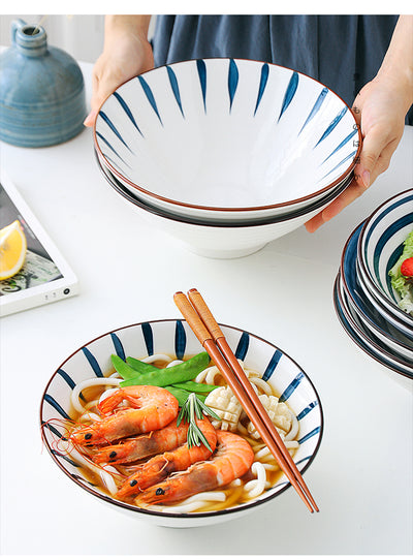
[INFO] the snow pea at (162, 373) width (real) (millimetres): 14
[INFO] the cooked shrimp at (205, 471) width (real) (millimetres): 21
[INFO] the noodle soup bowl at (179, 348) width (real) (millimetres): 219
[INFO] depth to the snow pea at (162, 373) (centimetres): 79
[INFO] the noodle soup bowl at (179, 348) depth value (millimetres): 815
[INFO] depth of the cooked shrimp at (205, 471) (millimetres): 714
